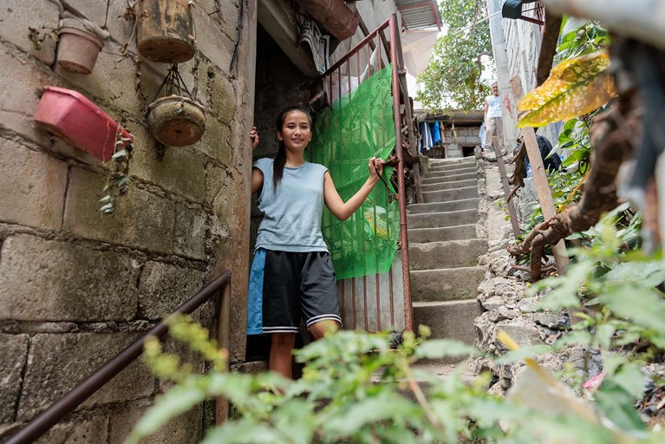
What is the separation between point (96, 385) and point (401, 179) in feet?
6.46

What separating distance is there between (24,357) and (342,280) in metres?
1.95

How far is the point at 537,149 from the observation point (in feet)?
6.99

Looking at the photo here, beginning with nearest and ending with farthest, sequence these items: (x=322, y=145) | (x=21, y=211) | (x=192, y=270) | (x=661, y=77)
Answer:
1. (x=661, y=77)
2. (x=21, y=211)
3. (x=192, y=270)
4. (x=322, y=145)

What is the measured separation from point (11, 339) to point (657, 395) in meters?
1.78

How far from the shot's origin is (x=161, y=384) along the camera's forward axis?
1.80 m

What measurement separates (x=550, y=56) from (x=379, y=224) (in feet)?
6.15

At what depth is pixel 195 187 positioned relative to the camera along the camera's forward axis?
206cm

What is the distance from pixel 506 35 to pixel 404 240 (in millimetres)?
7614

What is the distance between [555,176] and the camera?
2520mm

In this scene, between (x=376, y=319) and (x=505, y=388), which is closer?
(x=505, y=388)

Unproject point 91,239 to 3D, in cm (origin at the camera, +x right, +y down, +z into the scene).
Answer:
(-85, 6, 153)

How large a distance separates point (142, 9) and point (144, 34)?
113 mm

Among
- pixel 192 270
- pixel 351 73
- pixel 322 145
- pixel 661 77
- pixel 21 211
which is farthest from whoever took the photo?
pixel 351 73

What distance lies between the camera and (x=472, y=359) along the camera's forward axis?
2.61m

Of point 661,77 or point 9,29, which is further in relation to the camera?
point 9,29

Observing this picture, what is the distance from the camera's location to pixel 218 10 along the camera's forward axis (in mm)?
2307

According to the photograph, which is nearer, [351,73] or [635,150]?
[635,150]

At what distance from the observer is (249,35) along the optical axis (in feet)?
8.38

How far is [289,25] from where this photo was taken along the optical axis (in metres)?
3.10

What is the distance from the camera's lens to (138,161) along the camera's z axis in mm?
1753

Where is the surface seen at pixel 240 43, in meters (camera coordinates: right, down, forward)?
(-0.53, -1.02, 2.48)

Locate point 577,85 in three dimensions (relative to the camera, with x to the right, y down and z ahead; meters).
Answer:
(0.53, -0.30, 0.94)
